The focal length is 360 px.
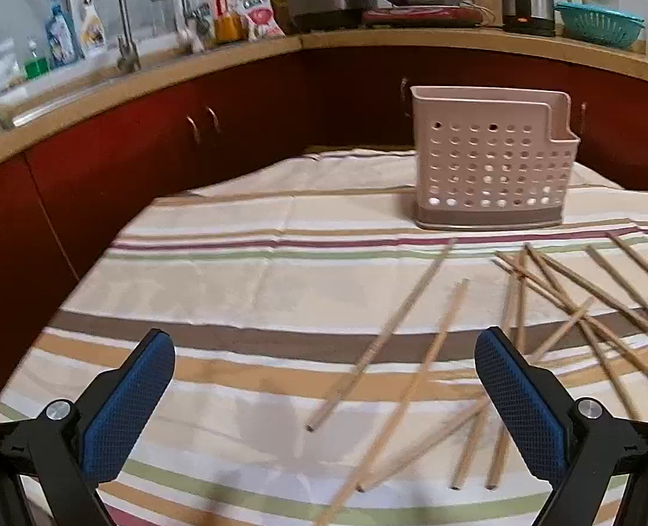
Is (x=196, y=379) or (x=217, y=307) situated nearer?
(x=196, y=379)

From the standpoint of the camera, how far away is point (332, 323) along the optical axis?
30.3 cm

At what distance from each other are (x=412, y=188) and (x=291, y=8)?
913 millimetres

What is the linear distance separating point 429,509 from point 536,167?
0.330 meters

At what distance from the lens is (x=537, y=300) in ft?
0.938

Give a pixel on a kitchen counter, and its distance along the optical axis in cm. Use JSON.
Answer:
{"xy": [385, 42], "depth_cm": 75.6}

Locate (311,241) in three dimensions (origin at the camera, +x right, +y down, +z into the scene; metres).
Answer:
(-0.014, -0.024, 0.401)

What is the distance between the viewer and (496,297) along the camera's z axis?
11.74 inches

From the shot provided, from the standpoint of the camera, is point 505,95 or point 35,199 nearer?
point 505,95

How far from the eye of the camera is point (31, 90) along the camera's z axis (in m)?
0.779

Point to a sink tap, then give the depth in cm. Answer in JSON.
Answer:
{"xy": [126, 23], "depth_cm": 85.6}

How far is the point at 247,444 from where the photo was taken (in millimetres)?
221

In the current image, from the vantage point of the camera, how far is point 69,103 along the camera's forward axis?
1.648 ft

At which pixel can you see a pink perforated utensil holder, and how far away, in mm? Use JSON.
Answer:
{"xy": [494, 163], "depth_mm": 328}

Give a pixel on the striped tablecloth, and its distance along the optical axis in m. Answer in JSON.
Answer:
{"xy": [237, 287], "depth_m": 0.353}

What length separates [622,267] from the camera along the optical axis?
0.957ft

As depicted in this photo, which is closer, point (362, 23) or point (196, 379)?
point (196, 379)

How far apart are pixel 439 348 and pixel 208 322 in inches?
7.88

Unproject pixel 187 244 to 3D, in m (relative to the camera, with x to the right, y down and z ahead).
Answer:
(-0.167, -0.020, 0.425)

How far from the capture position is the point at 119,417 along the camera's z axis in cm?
7.6

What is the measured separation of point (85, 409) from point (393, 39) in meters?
0.906
